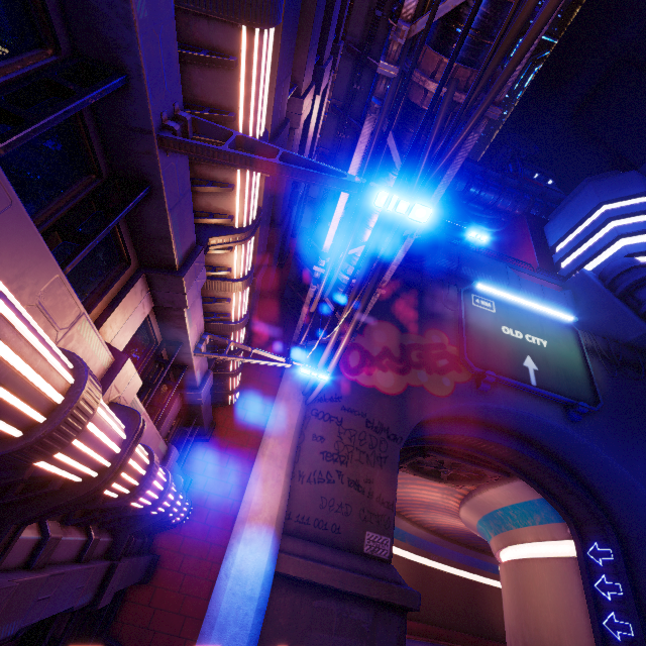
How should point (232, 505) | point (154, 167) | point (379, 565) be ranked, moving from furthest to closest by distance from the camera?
point (232, 505) → point (379, 565) → point (154, 167)

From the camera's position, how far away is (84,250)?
3.20m

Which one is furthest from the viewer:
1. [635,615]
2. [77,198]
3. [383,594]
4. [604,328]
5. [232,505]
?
[604,328]

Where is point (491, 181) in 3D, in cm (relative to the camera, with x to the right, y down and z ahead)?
(2041, -1722, 3922)

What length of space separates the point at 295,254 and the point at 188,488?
10.6m

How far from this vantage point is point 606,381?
1848 centimetres

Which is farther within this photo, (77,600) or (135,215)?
(77,600)

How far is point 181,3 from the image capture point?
3.63m

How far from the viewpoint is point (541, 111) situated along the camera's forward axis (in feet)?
182

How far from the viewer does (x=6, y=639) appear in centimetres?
385

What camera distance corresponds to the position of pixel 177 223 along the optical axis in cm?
462

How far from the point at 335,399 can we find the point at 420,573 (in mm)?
46531

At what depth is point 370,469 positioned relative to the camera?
12508mm

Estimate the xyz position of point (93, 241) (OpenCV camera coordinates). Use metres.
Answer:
(-2.34, -0.83, 3.29)

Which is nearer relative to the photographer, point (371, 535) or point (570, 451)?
point (371, 535)

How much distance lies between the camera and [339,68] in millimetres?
9273

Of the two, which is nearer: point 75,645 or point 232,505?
point 75,645

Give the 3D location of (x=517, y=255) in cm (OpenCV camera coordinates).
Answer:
(2299, -794, 3822)

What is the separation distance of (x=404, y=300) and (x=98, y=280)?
51.2ft

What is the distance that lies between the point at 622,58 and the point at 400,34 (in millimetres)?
68923

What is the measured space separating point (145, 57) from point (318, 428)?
12.0m

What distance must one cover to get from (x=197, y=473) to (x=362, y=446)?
21.8ft

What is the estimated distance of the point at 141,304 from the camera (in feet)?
17.3
